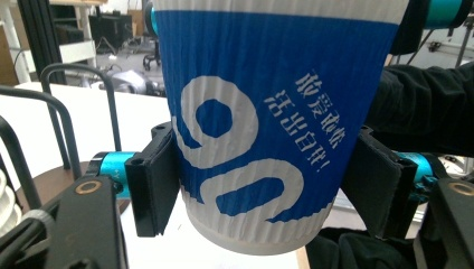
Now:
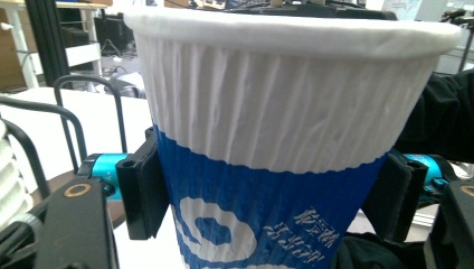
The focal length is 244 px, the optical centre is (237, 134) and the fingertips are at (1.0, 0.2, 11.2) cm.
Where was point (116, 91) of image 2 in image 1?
[109, 82]
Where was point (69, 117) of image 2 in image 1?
[58, 106]
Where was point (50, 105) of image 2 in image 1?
[35, 92]
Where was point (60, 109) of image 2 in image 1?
[47, 96]
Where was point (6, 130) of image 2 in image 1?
out of view
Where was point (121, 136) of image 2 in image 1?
[114, 132]
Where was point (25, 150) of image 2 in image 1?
[4, 140]
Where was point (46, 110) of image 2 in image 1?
[30, 96]
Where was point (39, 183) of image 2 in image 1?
[23, 180]
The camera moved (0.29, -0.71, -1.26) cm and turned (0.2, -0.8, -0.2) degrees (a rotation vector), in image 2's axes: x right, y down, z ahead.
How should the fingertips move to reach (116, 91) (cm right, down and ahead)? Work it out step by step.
Same point in image 1: (109, 82)
Lens distortion: small
With the camera's turn undone = (109, 82) rotated by (-0.2, 0.8, 0.2) degrees = (114, 83)
Shift in y = 83 - 91 = -8 px, too small to triangulate
Depth by eye: about 24.1 cm
Right of the camera = (x - centre x) * depth / focal length = (116 - 237) * 24.1 / 244 = -12.0 cm
Down from the camera = (y - centre y) * depth / focal length = (91 - 134) * 24.1 / 244 = -4.2 cm
From the fingertips = (right, down, depth) - fingertips = (-12.0, -4.2, 24.1) - (1.0, 0.2, 11.2) = (-13.0, -4.4, 12.9) cm
Between the fingers? no
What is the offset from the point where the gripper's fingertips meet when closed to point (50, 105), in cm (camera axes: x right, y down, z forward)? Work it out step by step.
Same point in image 1: (35, 92)
Lens distortion: small, but the shift is too small to rely on once the turn is undone
Depth by eye: about 17.1 cm
Right of the camera = (x - centre x) * depth / focal length = (50 - 237) * 17.1 / 244 = -13.1 cm
Down from the camera = (y - centre y) * depth / focal length = (105 - 134) * 17.1 / 244 = -2.0 cm
From the fingertips = (right, down, depth) - fingertips = (-13.1, -2.0, 17.1) - (1.0, 0.2, 11.2) = (-14.1, -2.2, 5.9) cm
Between the fingers? no
